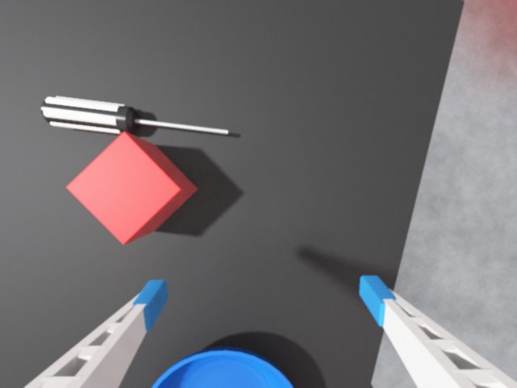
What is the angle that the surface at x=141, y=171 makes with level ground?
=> 0°
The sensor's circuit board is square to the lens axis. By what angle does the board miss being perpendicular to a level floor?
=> 88°
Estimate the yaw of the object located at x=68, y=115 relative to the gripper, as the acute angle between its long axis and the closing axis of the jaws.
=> 8°
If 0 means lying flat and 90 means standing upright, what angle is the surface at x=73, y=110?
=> 9°
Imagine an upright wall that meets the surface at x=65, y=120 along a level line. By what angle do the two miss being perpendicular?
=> 52°
